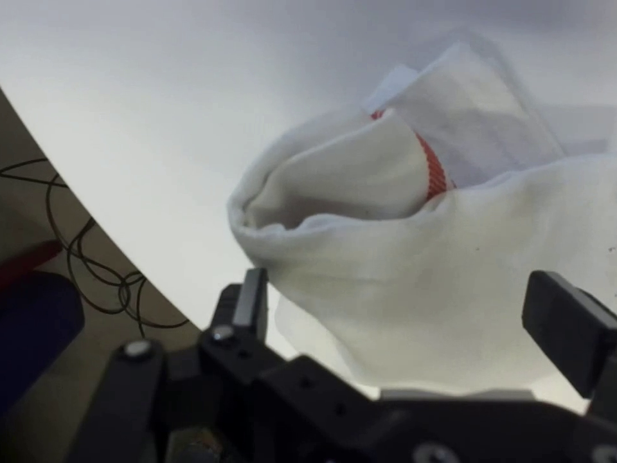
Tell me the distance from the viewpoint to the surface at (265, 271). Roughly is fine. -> Around 15 centimeters.
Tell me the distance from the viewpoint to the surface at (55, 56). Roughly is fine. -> Around 24 centimeters.
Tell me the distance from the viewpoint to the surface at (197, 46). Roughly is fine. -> Around 22 centimeters.
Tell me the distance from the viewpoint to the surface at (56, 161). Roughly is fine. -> Around 26 centimeters.
